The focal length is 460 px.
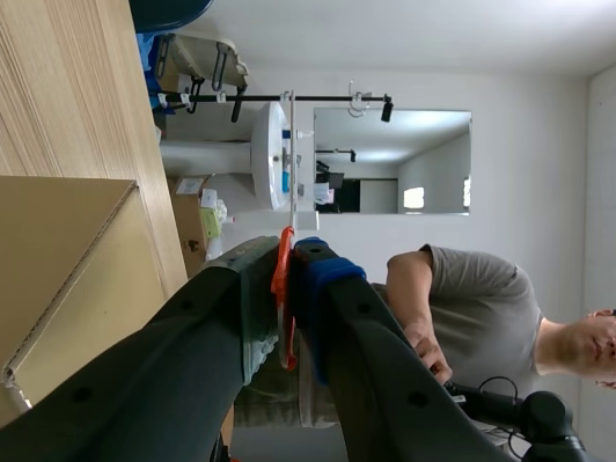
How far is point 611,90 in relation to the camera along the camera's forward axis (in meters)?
2.13

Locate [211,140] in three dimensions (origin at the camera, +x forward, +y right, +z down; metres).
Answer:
(2.387, -0.499, -0.468)

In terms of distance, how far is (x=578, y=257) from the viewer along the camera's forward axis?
7.716 feet

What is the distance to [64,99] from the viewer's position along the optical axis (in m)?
0.34

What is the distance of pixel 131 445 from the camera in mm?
62

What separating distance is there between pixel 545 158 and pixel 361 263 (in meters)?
1.13

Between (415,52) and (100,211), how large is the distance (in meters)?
2.18

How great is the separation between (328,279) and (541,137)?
2.60 metres

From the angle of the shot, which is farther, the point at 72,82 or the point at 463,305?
the point at 463,305

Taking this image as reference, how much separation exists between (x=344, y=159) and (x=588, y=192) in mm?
1336

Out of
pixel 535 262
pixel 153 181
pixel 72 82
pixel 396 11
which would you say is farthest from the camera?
pixel 535 262

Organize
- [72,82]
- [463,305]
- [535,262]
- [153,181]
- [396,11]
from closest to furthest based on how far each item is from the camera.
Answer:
[72,82], [153,181], [463,305], [396,11], [535,262]

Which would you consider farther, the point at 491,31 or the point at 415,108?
the point at 415,108

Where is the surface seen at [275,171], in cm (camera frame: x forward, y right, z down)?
(226.8, -16.1, -29.2)

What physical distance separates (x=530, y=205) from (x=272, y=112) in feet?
4.70

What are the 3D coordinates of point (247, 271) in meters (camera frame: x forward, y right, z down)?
(0.103, -0.014, 0.009)

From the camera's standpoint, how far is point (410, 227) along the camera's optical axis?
2.42 meters

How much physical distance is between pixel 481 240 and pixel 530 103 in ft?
2.50

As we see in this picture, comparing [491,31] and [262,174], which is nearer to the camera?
[491,31]

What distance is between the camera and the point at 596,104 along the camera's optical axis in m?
2.24

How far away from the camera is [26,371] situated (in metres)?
0.12

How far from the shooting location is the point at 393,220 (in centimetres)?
242.9

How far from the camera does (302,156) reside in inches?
96.08
